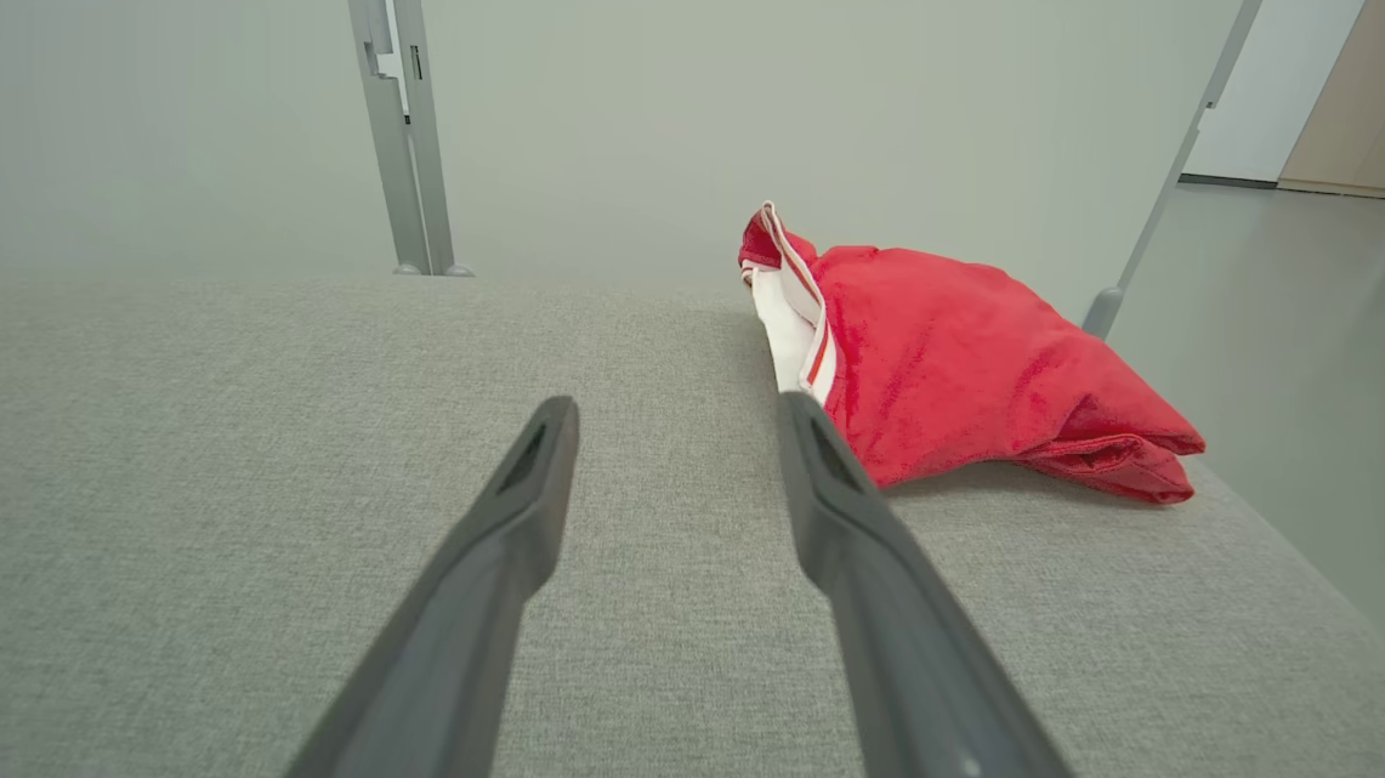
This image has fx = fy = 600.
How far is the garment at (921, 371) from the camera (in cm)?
27.7
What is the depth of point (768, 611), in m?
0.217
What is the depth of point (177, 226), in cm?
75.0
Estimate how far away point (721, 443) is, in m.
0.291
